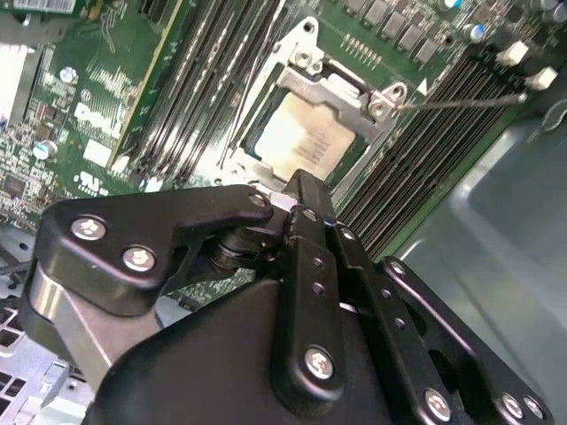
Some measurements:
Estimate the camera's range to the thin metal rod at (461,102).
About 184 millimeters

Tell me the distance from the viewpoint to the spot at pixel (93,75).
About 181 millimeters

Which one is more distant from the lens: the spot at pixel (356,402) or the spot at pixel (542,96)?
The spot at pixel (542,96)

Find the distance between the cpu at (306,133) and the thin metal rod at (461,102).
About 84 millimeters

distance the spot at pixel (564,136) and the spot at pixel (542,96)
About 32 millimeters

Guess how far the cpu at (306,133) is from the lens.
About 186 millimeters

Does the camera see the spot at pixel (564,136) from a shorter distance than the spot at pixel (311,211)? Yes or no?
No

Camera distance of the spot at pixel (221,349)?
About 64 millimeters

